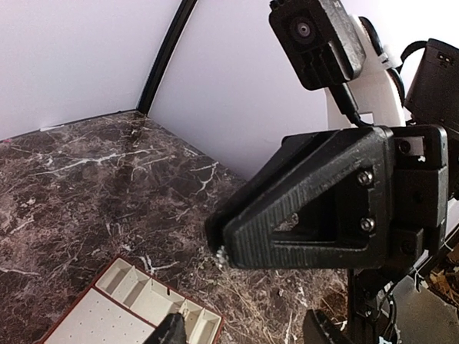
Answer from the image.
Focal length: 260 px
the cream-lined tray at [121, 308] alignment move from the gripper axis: left 130mm and down 135mm
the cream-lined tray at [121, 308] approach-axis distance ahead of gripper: 106mm
